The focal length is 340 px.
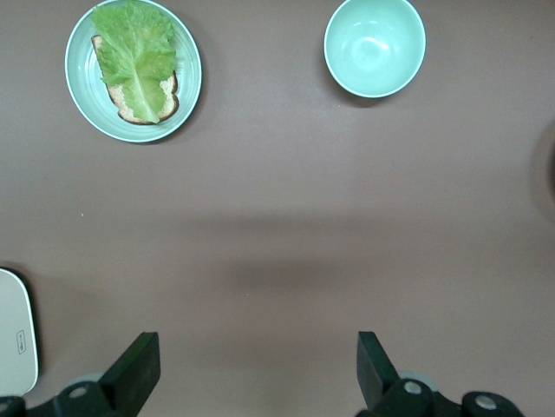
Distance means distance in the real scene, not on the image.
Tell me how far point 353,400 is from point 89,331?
0.474 metres

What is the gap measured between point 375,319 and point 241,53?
0.469 meters

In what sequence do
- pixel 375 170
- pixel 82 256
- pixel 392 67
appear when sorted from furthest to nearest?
pixel 82 256, pixel 375 170, pixel 392 67

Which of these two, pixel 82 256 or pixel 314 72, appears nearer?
pixel 314 72

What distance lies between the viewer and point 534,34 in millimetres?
480

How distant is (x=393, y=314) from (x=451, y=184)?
228mm

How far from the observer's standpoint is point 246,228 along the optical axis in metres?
0.535

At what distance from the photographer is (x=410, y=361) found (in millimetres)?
570

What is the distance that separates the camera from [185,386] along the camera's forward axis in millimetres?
589

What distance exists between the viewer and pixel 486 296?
548mm

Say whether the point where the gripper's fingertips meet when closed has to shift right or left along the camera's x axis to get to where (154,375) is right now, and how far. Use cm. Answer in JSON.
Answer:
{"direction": "left", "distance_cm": 4.5}

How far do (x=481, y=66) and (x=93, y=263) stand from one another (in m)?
0.679

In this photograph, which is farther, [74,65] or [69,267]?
[69,267]

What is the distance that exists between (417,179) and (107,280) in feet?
1.731

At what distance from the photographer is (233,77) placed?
1.638 feet

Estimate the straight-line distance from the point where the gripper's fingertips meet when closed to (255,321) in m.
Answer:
0.418

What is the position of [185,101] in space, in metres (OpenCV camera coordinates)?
(-0.142, -0.165, 0.499)

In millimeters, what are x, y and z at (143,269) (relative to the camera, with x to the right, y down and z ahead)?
(-226, 95, 553)

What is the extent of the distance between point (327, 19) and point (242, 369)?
575mm

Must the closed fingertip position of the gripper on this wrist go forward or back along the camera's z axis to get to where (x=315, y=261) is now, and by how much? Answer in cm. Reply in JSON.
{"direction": "forward", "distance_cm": 37.8}

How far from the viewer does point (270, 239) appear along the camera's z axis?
1.762 feet

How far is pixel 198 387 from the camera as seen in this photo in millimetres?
588

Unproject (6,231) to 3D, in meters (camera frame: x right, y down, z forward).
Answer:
(-0.449, 0.031, 0.547)

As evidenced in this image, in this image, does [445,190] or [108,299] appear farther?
[108,299]

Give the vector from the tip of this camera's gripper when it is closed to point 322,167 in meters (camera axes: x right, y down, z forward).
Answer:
(0.075, -0.131, 0.352)

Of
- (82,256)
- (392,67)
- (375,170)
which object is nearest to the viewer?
(392,67)

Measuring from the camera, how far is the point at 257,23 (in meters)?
0.486
